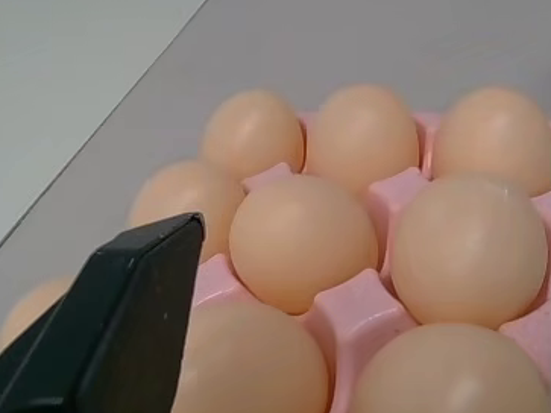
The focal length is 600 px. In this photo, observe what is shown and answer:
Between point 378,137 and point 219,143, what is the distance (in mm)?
56

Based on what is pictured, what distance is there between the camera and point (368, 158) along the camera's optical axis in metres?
0.18

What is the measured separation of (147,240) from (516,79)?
215 millimetres

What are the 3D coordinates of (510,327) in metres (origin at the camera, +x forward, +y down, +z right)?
(0.127, 0.027, 0.052)

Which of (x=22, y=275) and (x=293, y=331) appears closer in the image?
(x=293, y=331)

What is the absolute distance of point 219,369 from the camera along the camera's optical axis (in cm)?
12.5

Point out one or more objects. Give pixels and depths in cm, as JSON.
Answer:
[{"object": "eggs", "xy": [468, 249], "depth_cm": 13.0}]

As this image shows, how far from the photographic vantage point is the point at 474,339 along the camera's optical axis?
115 millimetres

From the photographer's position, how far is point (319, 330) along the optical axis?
0.14 m

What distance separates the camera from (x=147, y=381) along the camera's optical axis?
78 mm

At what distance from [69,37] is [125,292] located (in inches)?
16.25

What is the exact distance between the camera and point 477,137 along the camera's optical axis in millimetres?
169

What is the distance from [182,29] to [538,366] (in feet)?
1.11

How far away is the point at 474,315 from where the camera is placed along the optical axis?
128mm

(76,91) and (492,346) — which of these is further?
(76,91)

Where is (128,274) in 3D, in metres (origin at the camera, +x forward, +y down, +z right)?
(0.075, 0.008, -0.018)

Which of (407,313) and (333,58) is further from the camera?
(333,58)

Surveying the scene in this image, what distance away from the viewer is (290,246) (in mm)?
152
